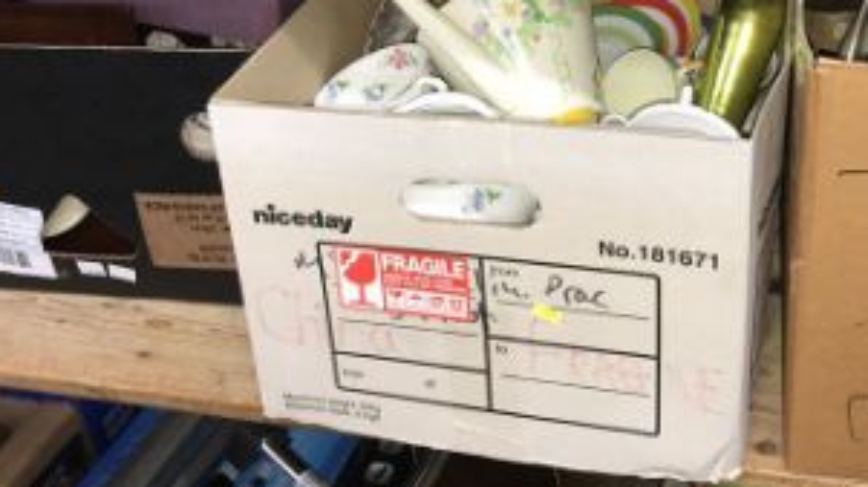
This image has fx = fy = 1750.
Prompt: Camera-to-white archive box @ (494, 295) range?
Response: About 44.6in

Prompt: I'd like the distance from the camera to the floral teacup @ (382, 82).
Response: About 47.1in

